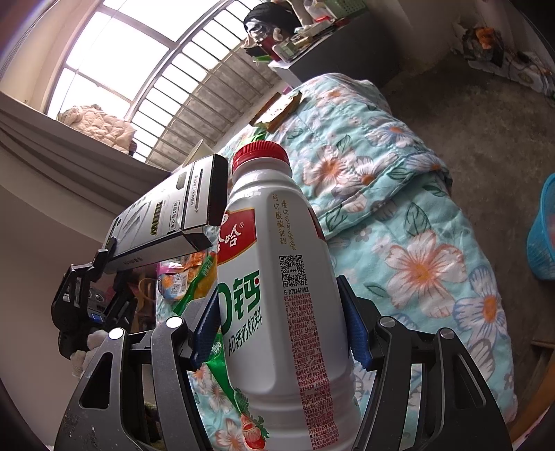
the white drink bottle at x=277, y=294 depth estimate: 80 millimeters
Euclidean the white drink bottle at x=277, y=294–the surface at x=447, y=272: 127 millimeters
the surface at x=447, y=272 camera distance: 118 millimeters
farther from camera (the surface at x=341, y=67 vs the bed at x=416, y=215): the surface at x=341, y=67
